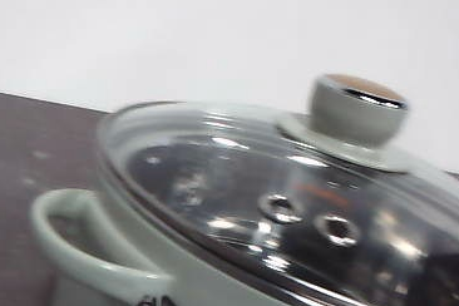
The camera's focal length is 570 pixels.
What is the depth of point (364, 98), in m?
0.258
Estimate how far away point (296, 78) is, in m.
0.831
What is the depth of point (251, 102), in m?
0.837
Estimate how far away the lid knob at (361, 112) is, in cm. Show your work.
Physical size ≈ 4.3 cm
Endpoints: (311, 96), (401, 126)
Size in pixels = √((401 - 311)² + (126 - 96)²) = 95 px
Distance from the camera = focal length × physical size / size in pixels = 570 × 4.3 / 95 = 25.8 cm
